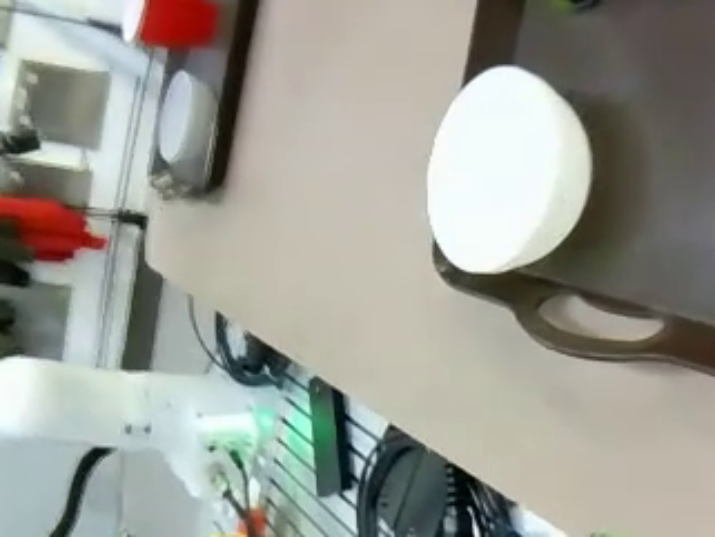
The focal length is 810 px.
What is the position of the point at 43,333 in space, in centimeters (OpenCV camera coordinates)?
(-187.2, 36.5, 456.6)

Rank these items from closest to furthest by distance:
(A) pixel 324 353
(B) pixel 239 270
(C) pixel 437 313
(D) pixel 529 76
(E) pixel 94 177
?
1. (D) pixel 529 76
2. (C) pixel 437 313
3. (A) pixel 324 353
4. (B) pixel 239 270
5. (E) pixel 94 177

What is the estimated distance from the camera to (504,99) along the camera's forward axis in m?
0.427

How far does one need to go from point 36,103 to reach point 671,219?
179.72 inches

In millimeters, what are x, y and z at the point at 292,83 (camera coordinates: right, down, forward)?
(-67, -193, 829)

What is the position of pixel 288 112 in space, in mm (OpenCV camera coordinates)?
(-71, -162, 828)

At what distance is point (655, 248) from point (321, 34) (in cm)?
48.7

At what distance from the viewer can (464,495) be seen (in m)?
0.693

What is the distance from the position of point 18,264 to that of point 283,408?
152.30 inches

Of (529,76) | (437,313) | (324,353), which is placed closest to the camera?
(529,76)

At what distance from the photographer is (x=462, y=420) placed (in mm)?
524

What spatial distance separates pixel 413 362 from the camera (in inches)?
22.96

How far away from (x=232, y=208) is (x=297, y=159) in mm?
171

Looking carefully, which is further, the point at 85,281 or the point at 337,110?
the point at 85,281

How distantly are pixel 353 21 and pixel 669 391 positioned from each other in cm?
47.8

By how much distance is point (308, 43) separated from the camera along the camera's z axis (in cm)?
81.1

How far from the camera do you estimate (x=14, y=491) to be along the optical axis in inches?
167.21

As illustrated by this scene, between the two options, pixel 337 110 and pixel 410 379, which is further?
pixel 337 110

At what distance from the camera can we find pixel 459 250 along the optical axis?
446 millimetres

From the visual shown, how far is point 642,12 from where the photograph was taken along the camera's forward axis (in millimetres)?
416

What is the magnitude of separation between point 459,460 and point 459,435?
16 mm

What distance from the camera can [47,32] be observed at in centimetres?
431.4

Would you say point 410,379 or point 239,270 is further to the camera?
point 239,270
